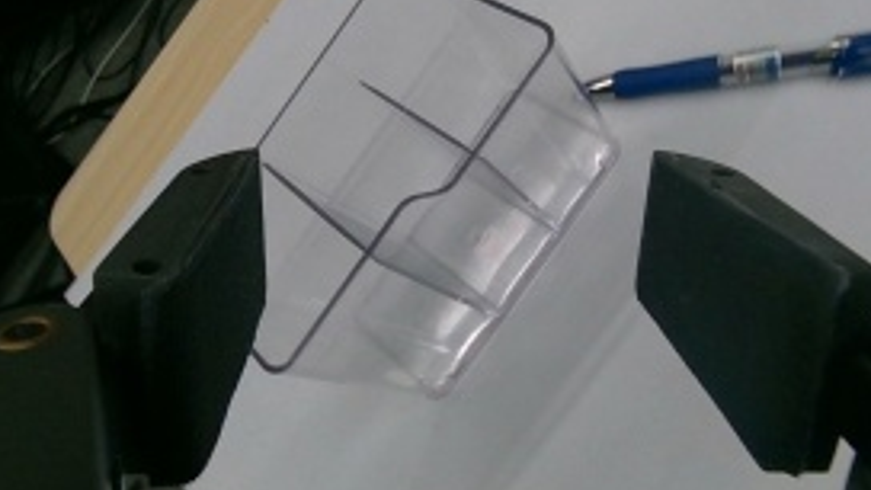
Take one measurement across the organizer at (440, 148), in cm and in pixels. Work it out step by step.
Actual span: about 11.6 cm
Edge pixels: (284, 111), (525, 280)
Span in the image = sqrt((525 - 284)^2 + (280 - 111)^2) = 294 px
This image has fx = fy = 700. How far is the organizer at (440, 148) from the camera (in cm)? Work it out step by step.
Depth = focal length * actual span / span in the image = 700 * 11.6 / 294 = 27.6 cm
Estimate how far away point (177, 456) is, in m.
0.077
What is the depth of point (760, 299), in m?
0.082
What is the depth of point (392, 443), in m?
0.284
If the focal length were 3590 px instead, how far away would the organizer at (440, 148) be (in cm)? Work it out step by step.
Depth = focal length * actual span / span in the image = 3590 * 11.6 / 294 = 141.6 cm
